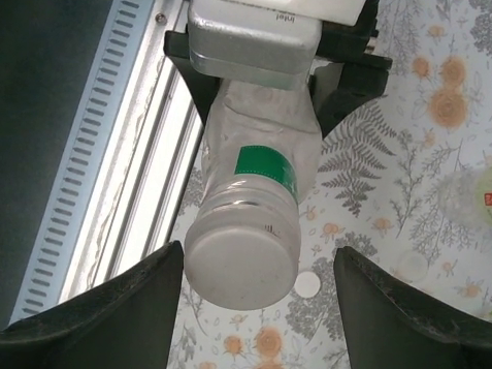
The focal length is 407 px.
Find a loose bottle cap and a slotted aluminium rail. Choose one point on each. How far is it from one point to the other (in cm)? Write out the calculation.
Loose bottle cap: pixel (308, 284), depth: about 43.8 cm
Slotted aluminium rail: pixel (126, 162), depth: about 43.1 cm
Offset in the image plane: about 23.5 cm
Depth offset = 43.8 - 43.1 = 0.7 cm
Total distance = sqrt(offset in the image plane^2 + depth offset^2) = sqrt(23.5^2 + 0.7^2) = 23.5 cm
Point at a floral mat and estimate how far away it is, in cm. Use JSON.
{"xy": [415, 111], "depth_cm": 46.0}
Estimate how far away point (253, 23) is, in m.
0.122
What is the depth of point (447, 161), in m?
0.463
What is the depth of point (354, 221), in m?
0.453
